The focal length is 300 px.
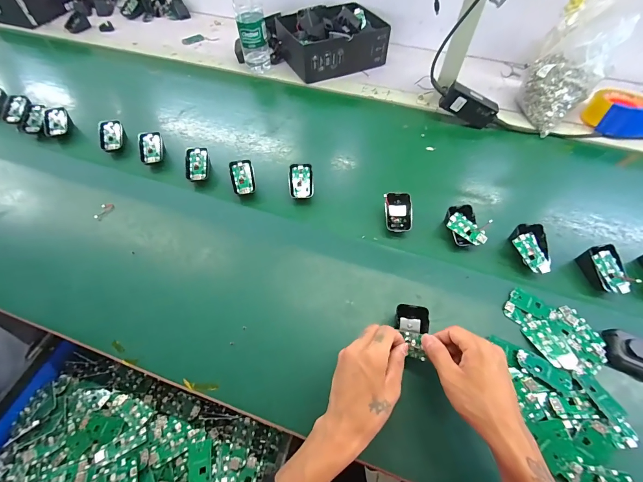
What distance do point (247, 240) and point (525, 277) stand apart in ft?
1.522

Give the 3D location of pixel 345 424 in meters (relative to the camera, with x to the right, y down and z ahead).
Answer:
(0.024, 0.184, 0.299)

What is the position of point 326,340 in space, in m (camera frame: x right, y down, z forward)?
(0.007, 0.144, 0.428)

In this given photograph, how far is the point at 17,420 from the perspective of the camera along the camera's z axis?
1.559 feet

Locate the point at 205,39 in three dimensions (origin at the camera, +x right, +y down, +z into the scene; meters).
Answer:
(-0.349, -0.604, 0.892)

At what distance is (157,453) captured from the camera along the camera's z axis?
43.0 cm

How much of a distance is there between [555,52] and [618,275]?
0.511m

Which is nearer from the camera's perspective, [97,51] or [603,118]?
[603,118]

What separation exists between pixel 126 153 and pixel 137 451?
556mm

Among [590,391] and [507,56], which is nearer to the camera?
[590,391]

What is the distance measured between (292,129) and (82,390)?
2.049 feet

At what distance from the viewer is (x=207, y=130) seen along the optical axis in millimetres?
662

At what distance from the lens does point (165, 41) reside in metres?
0.890

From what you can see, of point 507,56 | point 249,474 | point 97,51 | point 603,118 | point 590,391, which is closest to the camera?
point 590,391

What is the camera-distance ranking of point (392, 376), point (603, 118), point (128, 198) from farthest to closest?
point (603, 118) > point (128, 198) > point (392, 376)

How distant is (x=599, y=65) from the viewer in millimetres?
539

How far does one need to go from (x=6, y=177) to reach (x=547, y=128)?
44.90 inches

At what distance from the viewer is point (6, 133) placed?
0.673m

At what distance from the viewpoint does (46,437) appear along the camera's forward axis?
0.444 meters

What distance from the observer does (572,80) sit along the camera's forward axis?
61.2cm

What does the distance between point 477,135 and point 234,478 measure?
781mm

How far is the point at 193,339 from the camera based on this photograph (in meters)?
0.431
